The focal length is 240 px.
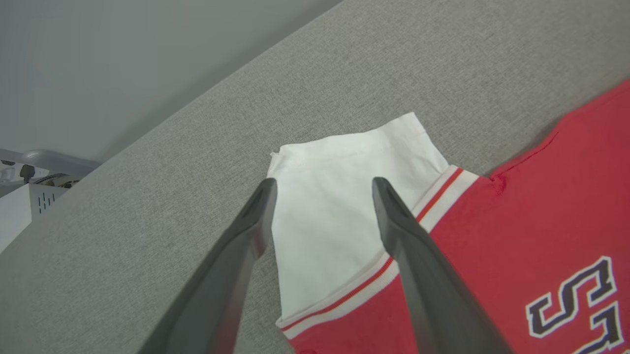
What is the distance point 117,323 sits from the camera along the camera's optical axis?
0.606 feet

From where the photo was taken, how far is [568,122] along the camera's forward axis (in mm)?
167

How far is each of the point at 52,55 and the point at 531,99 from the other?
53.1 centimetres

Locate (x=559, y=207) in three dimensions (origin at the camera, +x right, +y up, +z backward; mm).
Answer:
(166, -26, -156)

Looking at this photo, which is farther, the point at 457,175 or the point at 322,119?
the point at 322,119

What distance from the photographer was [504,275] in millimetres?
152

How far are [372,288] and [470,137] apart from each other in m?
0.13

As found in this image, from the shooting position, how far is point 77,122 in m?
0.40

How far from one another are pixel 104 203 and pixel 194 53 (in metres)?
0.30

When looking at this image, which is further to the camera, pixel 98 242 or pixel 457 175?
pixel 98 242

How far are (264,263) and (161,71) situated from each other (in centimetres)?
39.6

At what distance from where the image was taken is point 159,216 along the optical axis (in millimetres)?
201

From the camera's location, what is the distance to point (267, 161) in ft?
0.64

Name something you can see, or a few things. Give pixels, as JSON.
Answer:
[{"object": "white box", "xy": [19, 212]}]

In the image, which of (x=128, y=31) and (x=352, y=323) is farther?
(x=128, y=31)

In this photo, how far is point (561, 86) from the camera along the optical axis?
176 millimetres

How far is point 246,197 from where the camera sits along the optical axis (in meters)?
0.19

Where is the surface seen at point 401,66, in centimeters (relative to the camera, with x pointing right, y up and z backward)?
(7.3, 8.6, -20.0)
